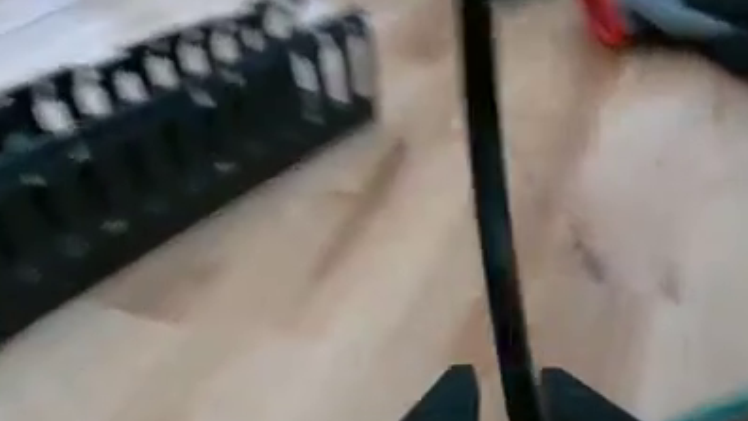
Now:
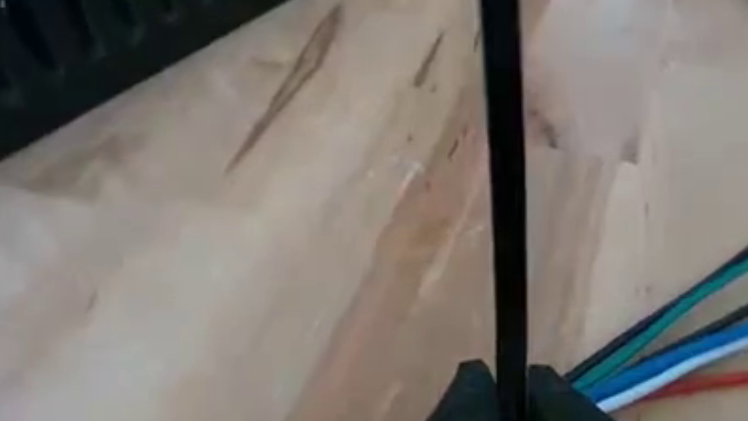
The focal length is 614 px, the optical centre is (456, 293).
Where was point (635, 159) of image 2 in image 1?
[674, 296]
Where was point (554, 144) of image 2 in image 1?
[598, 278]
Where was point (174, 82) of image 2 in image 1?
[255, 208]
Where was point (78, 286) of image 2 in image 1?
[166, 404]
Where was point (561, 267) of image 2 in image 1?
hidden
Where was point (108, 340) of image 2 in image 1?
out of view
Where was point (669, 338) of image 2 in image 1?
out of view
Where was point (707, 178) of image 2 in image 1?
[744, 316]
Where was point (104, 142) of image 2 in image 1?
[193, 265]
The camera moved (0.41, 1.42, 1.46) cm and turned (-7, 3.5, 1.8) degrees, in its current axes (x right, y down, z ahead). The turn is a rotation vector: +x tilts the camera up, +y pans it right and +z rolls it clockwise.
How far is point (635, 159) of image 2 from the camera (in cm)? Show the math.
Match in image 1: (674, 296)
Lens distortion: small
Without the rotation = (674, 296) rotated by (7, -3.5, -1.8) degrees = (633, 215)
Parallax in y = 215 - 159 = 56 px
Pixels from centre = 215 - 293 = -78 px
Depth = (focal length · move down - pixels from centre · move ahead) / parallax = (614 · 1.42 - (-78) · 1.46) / 56 = (871.88 - (-113.88)) / 56 = 985.76 / 56 = 17.6 cm
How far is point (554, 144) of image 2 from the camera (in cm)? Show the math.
Match in image 1: (598, 278)
Lens distortion: small
Without the rotation = (598, 278) rotated by (7, -3.5, -1.8) degrees = (559, 199)
Parallax in y = 199 - 144 = 55 px
Pixels from centre = 199 - 293 = -94 px
Depth = (focal length · move down - pixels from centre · move ahead) / parallax = (614 · 1.42 - (-94) · 1.46) / 55 = (871.88 - (-137.24)) / 55 = 1009.12 / 55 = 18.3 cm
